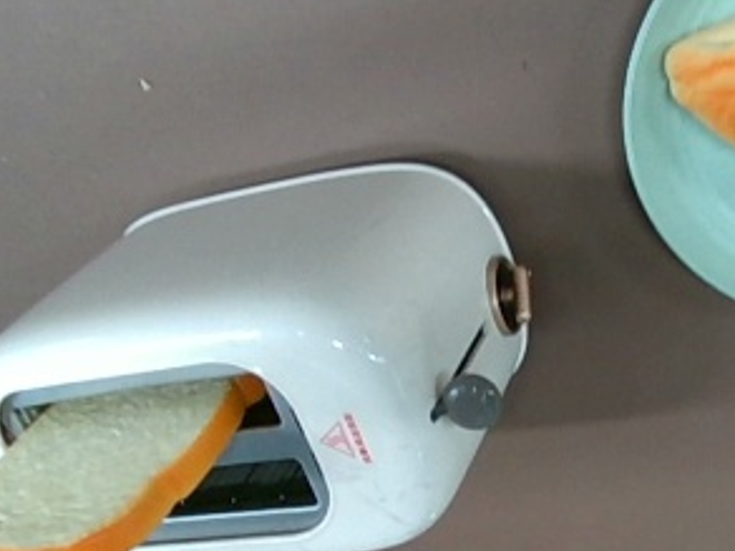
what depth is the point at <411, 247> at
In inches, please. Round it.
Around 17 in.

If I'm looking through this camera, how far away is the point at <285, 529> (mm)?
Around 432 mm.

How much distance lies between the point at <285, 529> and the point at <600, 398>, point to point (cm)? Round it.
Around 20 cm.

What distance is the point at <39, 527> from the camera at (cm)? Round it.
Around 39 cm.

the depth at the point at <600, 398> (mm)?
Around 527 mm.

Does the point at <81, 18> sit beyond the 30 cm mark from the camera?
Yes.

